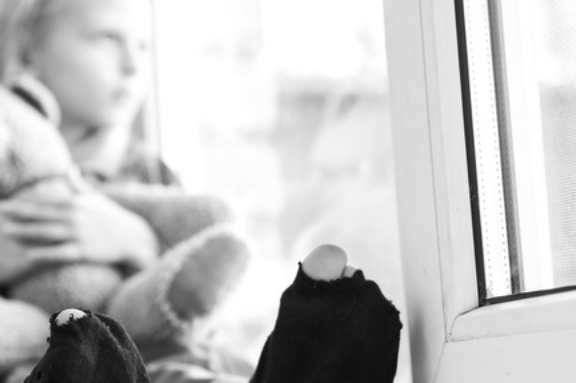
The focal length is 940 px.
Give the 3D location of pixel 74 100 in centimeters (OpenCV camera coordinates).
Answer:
(-25, -10, 108)

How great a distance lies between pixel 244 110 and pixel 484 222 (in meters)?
0.81

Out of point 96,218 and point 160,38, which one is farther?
point 160,38

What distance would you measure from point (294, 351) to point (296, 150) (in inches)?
31.5

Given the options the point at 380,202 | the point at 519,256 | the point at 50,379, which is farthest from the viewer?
the point at 380,202

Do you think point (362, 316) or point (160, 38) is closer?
point (362, 316)

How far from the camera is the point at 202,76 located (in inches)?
55.0

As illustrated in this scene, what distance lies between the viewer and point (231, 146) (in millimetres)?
1374

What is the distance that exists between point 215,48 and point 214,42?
1cm

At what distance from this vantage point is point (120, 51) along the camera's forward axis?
1088mm

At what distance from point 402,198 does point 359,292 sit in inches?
5.0

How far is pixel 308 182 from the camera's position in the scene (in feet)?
4.34

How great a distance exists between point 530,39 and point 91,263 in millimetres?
473

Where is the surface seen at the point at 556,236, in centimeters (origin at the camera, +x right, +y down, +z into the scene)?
(16, 3, 56)

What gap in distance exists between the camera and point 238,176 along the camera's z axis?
1366mm

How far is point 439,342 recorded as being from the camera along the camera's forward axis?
2.02ft

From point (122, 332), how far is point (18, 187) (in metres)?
0.41

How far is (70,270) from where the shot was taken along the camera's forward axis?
34.4 inches

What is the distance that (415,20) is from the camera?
2.14 ft

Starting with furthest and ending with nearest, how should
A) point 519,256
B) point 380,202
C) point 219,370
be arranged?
point 380,202
point 219,370
point 519,256

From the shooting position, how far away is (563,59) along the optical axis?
0.56 metres

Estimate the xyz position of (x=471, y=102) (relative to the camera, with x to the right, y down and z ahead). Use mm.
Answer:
(118, -57, 615)

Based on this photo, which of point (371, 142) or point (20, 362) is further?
point (371, 142)
